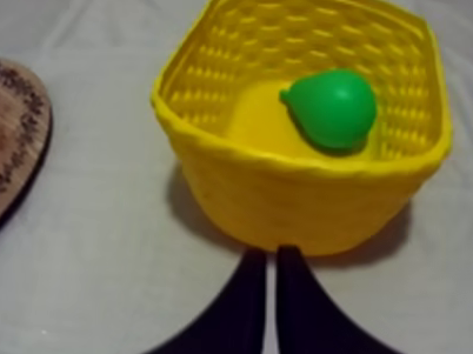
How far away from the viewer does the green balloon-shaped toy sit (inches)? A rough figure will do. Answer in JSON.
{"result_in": 14}

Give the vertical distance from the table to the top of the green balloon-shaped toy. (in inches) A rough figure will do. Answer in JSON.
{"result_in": 2}

